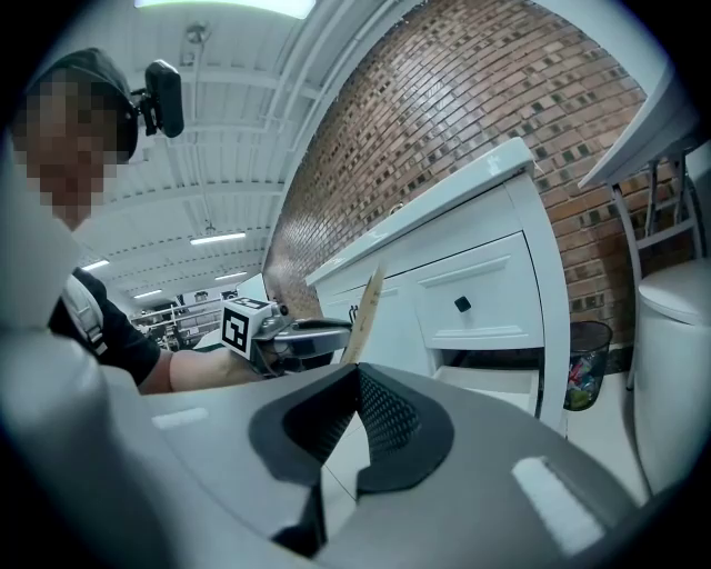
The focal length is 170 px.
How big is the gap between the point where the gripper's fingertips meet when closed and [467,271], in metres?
0.316

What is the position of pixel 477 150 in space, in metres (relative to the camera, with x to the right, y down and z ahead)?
(0.510, -0.559, 0.511)

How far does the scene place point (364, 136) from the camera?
96.7 cm

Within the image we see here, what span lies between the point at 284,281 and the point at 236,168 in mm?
2227

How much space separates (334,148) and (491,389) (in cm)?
181.0

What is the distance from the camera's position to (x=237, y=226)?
296.2cm

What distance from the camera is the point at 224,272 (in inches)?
140.82

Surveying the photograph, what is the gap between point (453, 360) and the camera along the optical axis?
1.510ft

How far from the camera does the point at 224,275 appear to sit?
3597 millimetres

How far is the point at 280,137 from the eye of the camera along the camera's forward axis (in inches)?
62.30

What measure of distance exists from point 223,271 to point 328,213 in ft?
12.050

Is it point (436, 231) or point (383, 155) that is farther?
point (383, 155)

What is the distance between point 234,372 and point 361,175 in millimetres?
1283

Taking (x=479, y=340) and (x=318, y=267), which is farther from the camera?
(x=318, y=267)

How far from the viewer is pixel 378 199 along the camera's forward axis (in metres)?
1.025

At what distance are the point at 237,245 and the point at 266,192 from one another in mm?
1757

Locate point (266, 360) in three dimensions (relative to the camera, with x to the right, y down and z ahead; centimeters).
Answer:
(-12.2, 10.6, 19.8)

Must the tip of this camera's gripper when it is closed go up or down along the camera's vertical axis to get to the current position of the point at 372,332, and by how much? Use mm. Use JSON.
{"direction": "down", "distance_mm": 135}

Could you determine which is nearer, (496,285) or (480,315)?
(496,285)

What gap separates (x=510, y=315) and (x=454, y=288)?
126 millimetres

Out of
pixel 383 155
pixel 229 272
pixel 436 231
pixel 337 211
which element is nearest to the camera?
pixel 436 231

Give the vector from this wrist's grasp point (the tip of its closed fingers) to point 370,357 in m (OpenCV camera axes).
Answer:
(0.062, 0.253, 0.541)

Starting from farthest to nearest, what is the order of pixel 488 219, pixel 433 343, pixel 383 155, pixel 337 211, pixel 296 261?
pixel 296 261 → pixel 337 211 → pixel 383 155 → pixel 433 343 → pixel 488 219

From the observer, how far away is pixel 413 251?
406 mm

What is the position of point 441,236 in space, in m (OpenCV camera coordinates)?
(0.186, -0.101, 0.339)

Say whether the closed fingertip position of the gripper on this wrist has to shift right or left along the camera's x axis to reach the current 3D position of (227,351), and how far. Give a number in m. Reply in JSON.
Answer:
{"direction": "left", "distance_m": 0.197}

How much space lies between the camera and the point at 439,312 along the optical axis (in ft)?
1.241
